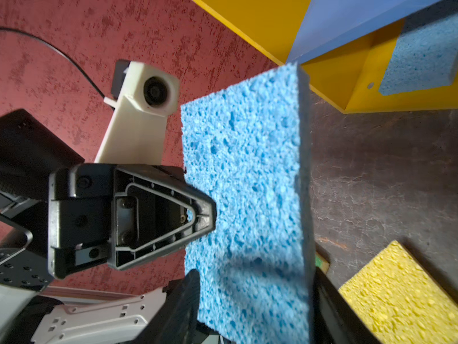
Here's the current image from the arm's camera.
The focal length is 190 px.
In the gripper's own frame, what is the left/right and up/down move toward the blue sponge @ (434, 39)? right 21.4 centimeters, up 11.1 centimeters
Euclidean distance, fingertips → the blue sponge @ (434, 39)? about 31.0 centimeters
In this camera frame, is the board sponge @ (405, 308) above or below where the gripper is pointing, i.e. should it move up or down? down
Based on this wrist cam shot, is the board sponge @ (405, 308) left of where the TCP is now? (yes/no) no
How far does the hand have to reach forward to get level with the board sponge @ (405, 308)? about 4.0 centimeters
